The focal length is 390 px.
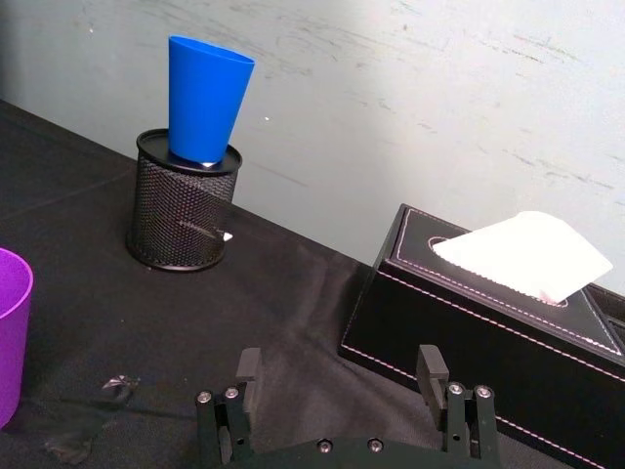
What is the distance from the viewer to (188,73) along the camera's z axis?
26.4cm

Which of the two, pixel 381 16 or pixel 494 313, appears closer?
pixel 494 313

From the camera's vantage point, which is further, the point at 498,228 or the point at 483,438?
the point at 498,228

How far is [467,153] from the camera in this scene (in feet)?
1.967

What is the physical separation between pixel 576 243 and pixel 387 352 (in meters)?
0.165

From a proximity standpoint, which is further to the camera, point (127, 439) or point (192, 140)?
point (192, 140)

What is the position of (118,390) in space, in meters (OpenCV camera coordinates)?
(-0.114, 0.091, 0.224)

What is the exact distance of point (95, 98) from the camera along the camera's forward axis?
0.809 meters

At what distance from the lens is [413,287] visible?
261mm

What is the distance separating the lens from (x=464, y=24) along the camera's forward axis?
0.538 meters

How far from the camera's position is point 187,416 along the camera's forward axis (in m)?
0.223

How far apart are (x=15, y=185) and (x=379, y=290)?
355 mm

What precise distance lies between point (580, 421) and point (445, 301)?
127 millimetres

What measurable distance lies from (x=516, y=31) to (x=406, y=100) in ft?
0.548

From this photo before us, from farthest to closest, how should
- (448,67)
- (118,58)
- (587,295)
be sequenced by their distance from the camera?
(118,58) → (448,67) → (587,295)

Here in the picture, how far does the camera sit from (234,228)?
0.420 meters

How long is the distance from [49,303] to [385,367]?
0.246 m

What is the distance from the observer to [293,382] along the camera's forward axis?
10.53 inches

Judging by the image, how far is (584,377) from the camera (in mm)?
249

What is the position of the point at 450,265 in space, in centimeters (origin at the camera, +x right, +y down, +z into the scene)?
(10.4, 2.3, 28.8)

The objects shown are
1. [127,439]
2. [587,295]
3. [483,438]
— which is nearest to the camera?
[483,438]

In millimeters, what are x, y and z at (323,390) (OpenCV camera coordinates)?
(8, 109, 270)

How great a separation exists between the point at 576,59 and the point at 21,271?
2.104ft
